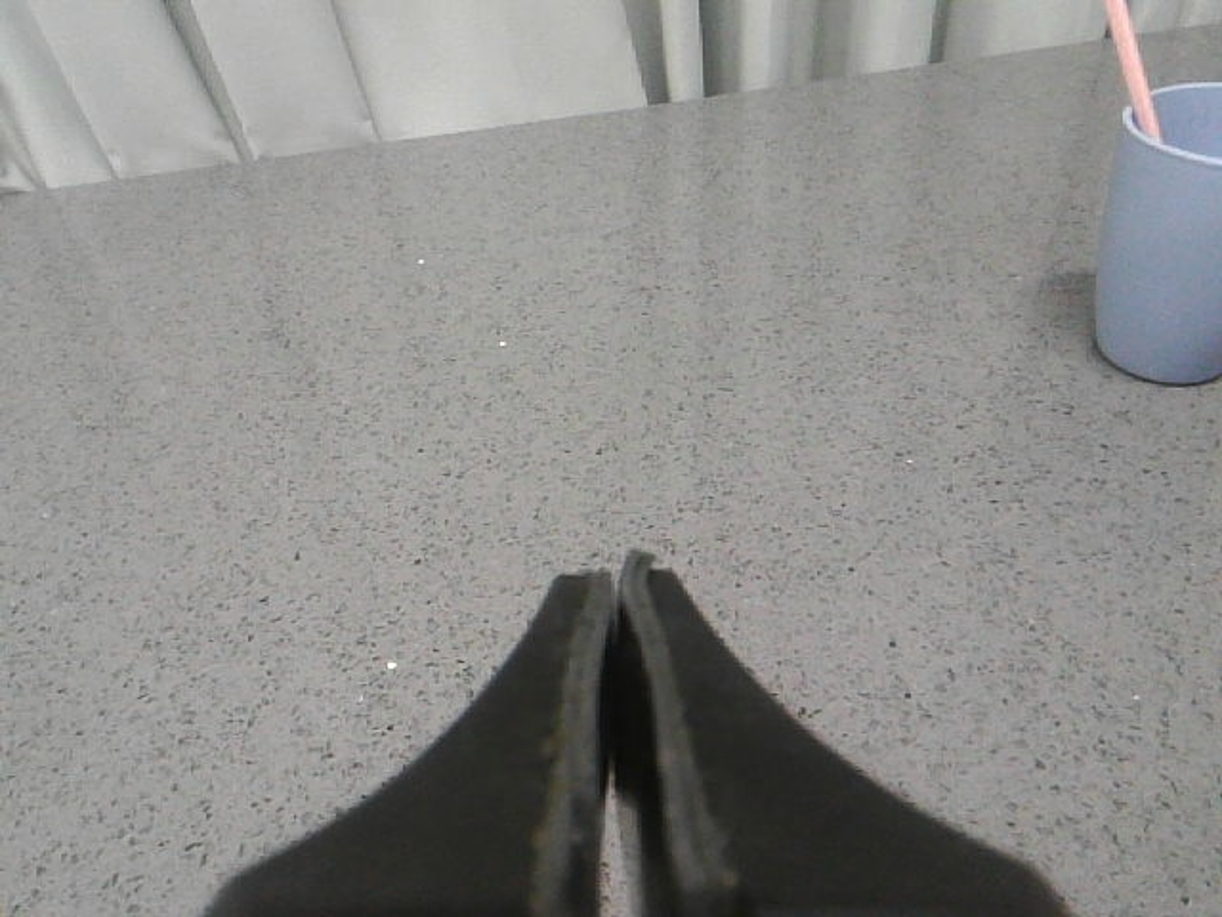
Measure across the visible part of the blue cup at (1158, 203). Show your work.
Real span ≈ 11.7 cm
Opposite edges: (1158, 90), (1158, 381)
Span in pixels = 381 − 90 = 291 px
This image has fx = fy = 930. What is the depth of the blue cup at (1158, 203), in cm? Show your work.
Distance from the camera = focal length × real span ÷ span in pixels = 930 × 11.7 ÷ 291 = 37.4 cm
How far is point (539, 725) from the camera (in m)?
0.08
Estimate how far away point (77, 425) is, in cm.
44.2
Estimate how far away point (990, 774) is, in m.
0.27
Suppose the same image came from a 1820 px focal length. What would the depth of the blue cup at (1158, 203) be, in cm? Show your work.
Distance from the camera = focal length × real span ÷ span in pixels = 1820 × 11.7 ÷ 291 = 73.2 cm
